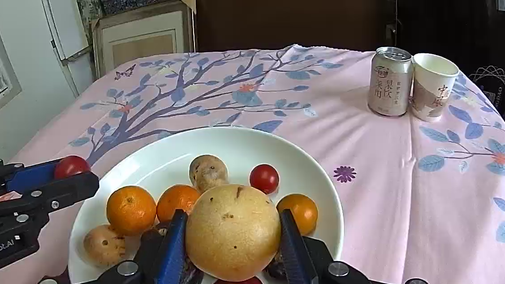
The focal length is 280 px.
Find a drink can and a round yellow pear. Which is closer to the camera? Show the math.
Drink can: pixel (390, 81), depth ≈ 32.8 cm
Round yellow pear: pixel (233, 222), depth ≈ 10.1 cm
Comparison: 10.1 < 32.8
Answer: round yellow pear
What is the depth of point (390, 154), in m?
0.302
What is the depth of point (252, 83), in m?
0.487
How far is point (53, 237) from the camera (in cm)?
27.3
